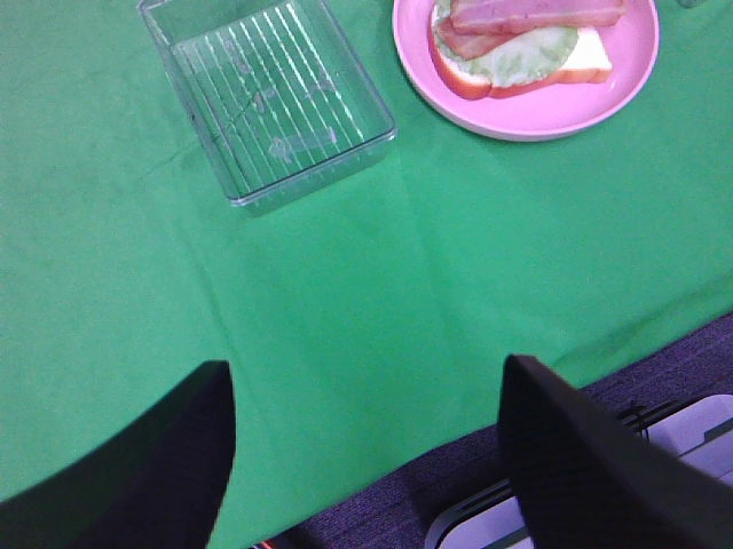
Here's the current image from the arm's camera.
more distant: the surface at column 479, row 305 or the surface at column 668, row 447 = surface at column 668, row 447
the surface at column 292, row 53 depth from viewpoint (inches) = 18.8
the surface at column 628, row 146–the surface at column 292, row 53 distance (inches) = 11.2
